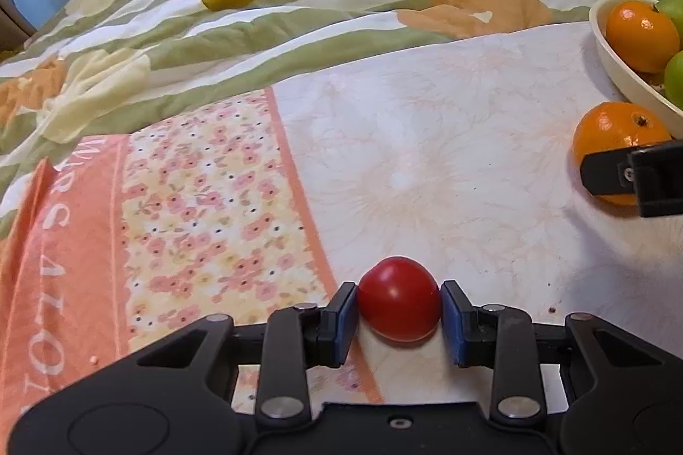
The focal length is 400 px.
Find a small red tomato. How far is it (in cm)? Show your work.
Pixel: (400, 295)
Endpoints: (373, 267), (428, 334)
Size in pixels = sqrt((428 - 373)^2 + (334 - 267)^2) = 87 px
Real size: about 3.2 cm
Depth = focal length * real size / size in pixels = 400 * 3.2 / 87 = 14.7 cm
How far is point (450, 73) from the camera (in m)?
0.26
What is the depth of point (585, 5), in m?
0.67
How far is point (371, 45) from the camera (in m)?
0.56
